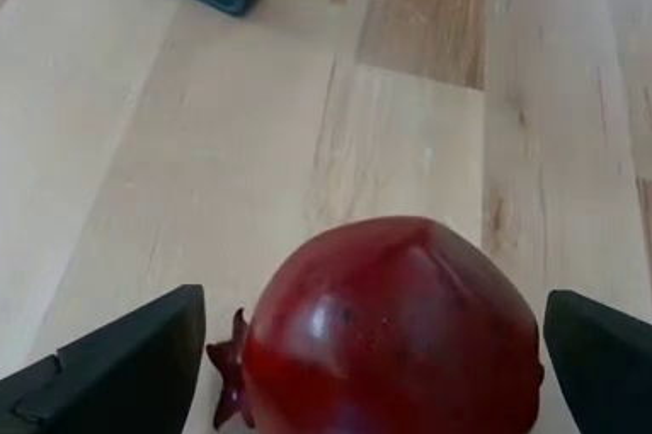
Q1. How far from the tips of my gripper is the dark red fruit?
A1. 0.035 m.

